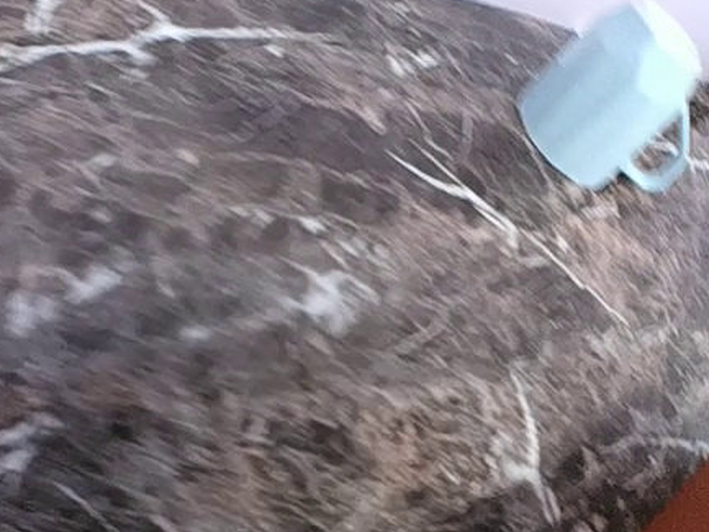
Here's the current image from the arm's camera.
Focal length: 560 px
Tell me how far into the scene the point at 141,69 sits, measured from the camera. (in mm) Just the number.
242

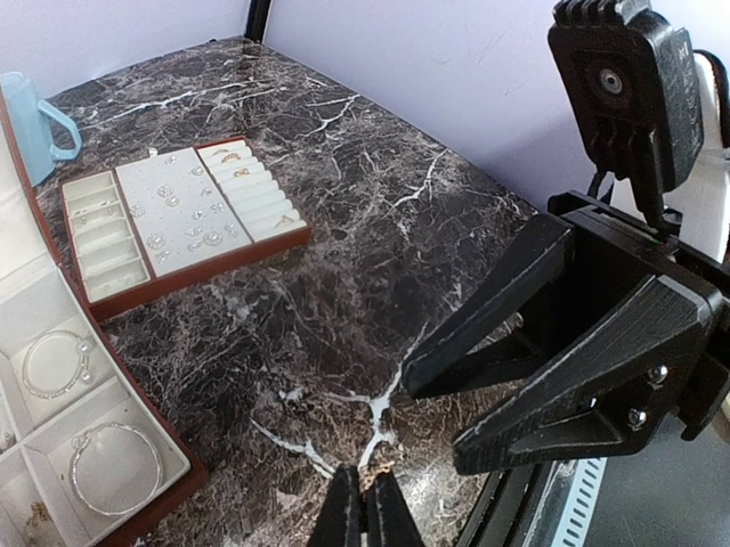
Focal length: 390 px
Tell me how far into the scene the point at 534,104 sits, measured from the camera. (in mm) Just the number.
526

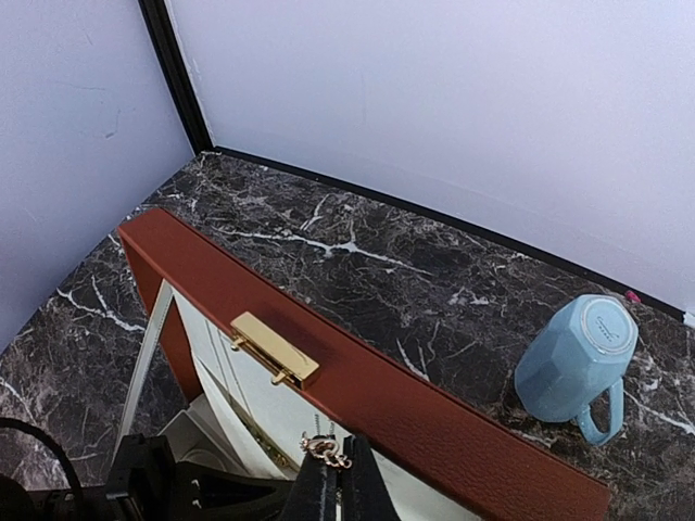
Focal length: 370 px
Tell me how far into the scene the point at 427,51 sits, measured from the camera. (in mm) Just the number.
331

